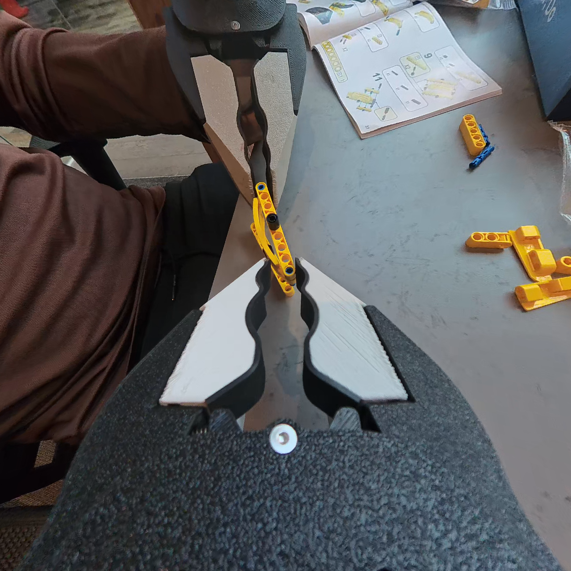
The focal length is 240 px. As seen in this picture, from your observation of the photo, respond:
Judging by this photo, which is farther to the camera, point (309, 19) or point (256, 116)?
point (309, 19)

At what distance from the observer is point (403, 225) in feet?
0.592

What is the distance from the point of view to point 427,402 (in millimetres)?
63

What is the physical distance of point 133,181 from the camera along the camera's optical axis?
1398 millimetres

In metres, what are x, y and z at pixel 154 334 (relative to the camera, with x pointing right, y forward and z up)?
(-0.155, 0.282, -0.058)

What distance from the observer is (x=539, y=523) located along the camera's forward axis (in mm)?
107

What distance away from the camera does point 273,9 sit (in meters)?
0.158

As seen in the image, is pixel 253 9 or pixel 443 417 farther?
pixel 253 9

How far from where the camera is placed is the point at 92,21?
249.4 cm

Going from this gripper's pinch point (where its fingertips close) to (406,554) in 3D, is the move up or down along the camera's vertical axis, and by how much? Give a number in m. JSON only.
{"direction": "down", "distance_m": 0.056}

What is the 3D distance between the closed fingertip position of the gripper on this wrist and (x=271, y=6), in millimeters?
170

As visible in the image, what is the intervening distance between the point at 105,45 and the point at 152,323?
29.5cm

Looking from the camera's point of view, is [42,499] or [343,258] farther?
[42,499]

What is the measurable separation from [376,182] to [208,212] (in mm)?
253

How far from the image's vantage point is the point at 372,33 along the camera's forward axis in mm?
266

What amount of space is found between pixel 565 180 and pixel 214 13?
25.0 centimetres

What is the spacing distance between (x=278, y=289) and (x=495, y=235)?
14.8 centimetres

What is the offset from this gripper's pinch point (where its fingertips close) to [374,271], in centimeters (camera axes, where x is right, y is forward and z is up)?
(6.4, 1.8, -0.4)

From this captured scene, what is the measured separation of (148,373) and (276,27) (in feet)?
0.731

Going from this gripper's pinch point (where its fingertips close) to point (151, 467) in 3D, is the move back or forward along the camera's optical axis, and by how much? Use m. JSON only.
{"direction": "back", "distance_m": 0.106}

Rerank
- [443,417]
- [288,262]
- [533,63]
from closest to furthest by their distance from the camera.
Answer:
[443,417], [288,262], [533,63]

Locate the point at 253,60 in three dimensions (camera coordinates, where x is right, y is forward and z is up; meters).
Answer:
(-0.024, 0.178, 0.167)

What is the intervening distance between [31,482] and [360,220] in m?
0.620

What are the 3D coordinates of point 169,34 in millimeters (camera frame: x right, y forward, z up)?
(-75, 154, 161)

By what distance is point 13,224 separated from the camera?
209mm

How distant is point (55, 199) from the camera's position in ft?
0.773

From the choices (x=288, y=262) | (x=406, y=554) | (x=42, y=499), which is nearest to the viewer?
(x=406, y=554)
